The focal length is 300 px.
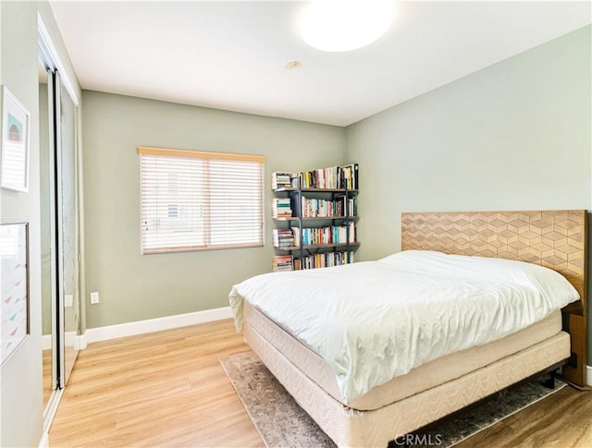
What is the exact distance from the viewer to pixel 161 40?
2121 mm

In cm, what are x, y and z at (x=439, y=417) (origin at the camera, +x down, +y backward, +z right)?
(98, -150, 73)

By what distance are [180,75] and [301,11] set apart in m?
1.34

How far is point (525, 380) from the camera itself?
1866 millimetres

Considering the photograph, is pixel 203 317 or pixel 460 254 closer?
pixel 460 254

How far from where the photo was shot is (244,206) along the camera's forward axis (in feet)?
12.2

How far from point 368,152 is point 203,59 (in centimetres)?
237

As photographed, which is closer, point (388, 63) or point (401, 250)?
point (388, 63)

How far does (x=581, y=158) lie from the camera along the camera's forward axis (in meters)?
2.08

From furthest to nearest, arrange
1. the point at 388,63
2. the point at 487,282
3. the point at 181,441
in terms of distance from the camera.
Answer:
the point at 388,63
the point at 487,282
the point at 181,441

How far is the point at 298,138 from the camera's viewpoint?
405cm

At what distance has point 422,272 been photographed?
8.12 feet

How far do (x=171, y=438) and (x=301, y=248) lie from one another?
2.39m

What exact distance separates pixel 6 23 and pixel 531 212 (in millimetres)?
3242

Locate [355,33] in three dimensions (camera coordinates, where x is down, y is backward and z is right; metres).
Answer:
(-1.22, -1.90, 0.38)

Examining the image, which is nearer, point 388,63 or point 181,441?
point 181,441

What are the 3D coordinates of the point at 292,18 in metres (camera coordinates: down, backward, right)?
(-1.33, -1.91, -0.02)

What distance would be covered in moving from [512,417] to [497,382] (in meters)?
0.28

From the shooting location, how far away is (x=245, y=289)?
229 centimetres

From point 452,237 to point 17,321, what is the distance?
124 inches

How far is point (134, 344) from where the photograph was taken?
2.90m

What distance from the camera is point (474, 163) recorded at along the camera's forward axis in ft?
9.02

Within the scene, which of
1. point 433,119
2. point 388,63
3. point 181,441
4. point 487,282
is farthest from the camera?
point 433,119
